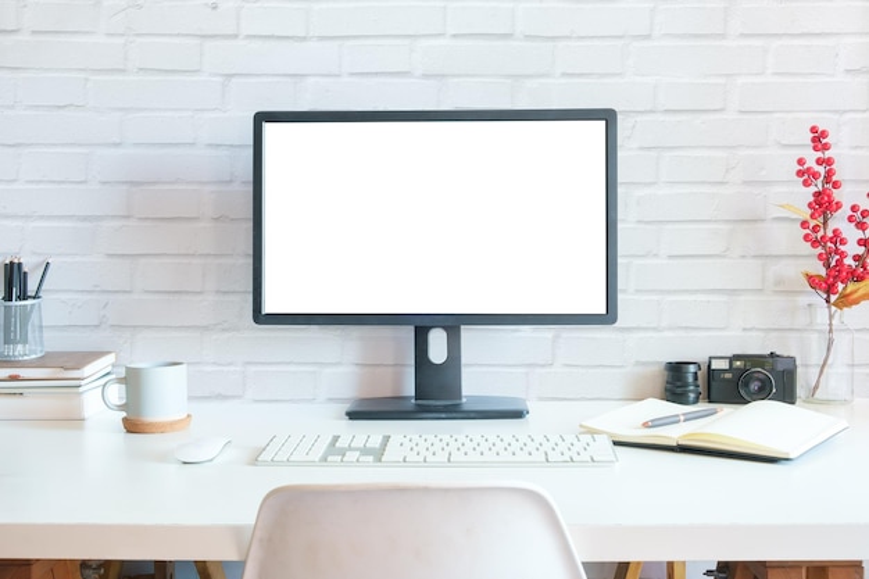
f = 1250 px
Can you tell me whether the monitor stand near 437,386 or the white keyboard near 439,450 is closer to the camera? white keyboard
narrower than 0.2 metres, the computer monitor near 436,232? no
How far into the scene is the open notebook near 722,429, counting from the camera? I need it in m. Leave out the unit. 1.515
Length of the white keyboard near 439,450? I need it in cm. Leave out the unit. 42.0
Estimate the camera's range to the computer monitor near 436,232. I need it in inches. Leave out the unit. 66.8
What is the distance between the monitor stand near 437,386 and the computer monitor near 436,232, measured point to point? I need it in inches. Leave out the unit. 8.5
